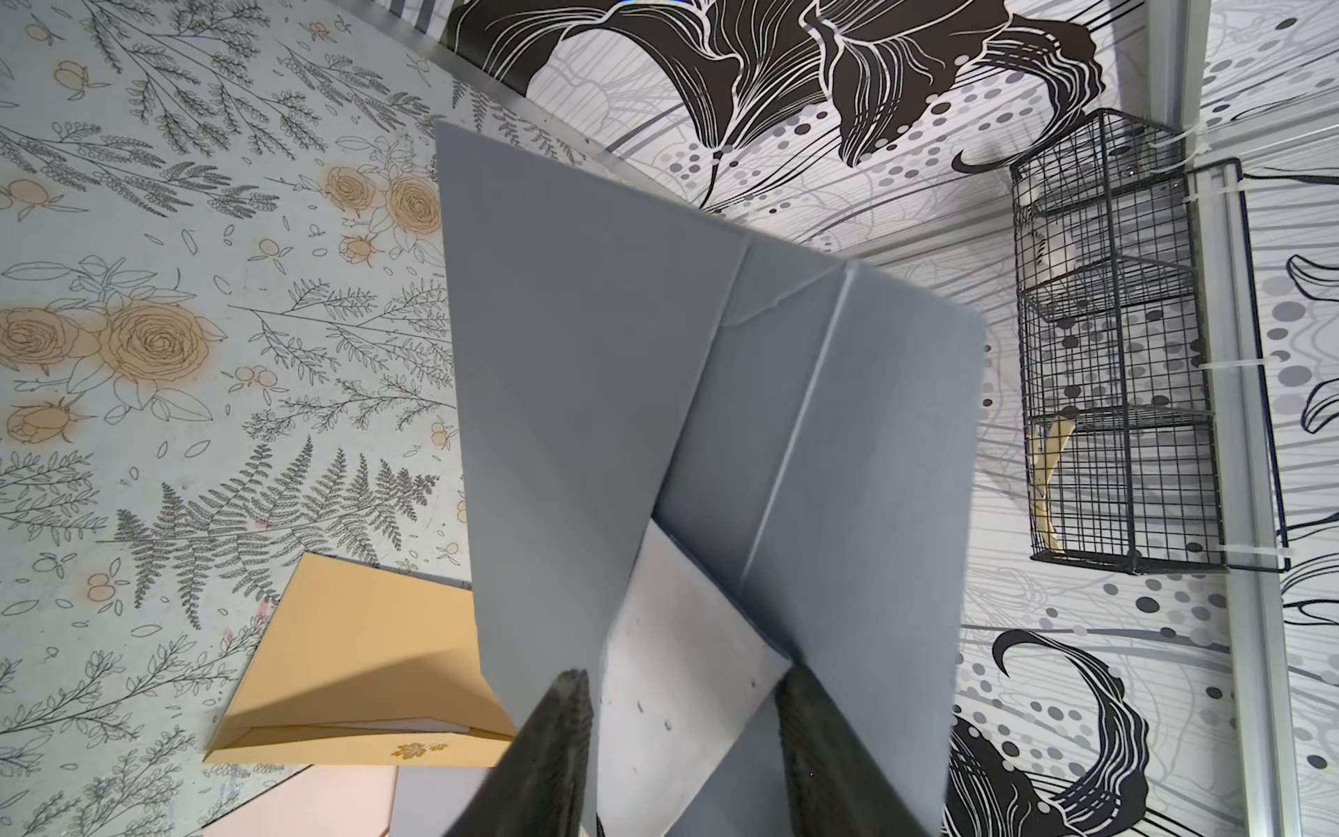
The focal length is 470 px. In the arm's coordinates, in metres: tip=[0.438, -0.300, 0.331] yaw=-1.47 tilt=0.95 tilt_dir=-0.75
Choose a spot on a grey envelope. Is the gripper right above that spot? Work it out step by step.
Grey envelope: pixel (699, 373)
Spot straight below the gripper: (334, 539)
Error right in the image ≈ -0.011 m, ignoring height (the point only appears right of the landing spot because of the viewpoint)
Error up in the image ≈ 0.056 m
Image right, in the arm's axes = (cos(yaw), sin(yaw)) = (cos(-1.47), sin(-1.47)) = (0.101, -0.995)
Image up, in the arm's axes = (-sin(yaw), cos(yaw)) = (0.995, 0.101)
Move = error right · image right + error up · image up = -0.011 · (0.101, -0.995) + 0.056 · (0.995, 0.101) = (0.055, 0.017) m
New position = tip + move = (0.438, -0.300) + (0.055, 0.017) = (0.493, -0.283) m
Distance to move = √(0.055² + 0.017²) = 0.058 m
Lined up (within 0.02 m)? 0.058 ≥ 0.02, so no
